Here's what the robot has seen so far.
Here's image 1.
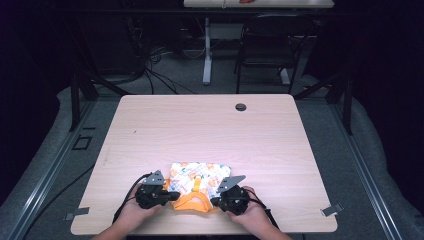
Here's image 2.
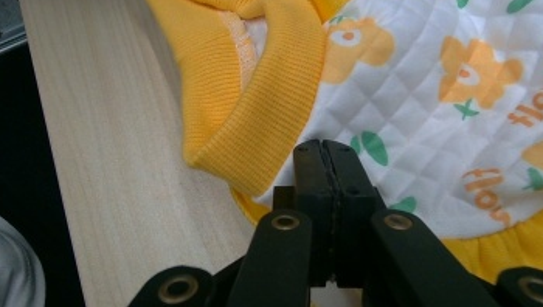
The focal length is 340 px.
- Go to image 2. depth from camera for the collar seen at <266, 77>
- 8.6 centimetres
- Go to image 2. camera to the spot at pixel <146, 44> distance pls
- 16.1 centimetres
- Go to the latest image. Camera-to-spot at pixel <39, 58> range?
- 16.9 centimetres
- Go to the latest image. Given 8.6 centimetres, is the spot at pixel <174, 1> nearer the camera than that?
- no
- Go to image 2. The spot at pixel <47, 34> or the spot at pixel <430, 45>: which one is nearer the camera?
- the spot at pixel <430, 45>
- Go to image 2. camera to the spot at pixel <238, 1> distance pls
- 10.8 centimetres
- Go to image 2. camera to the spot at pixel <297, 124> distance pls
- 9.2 centimetres
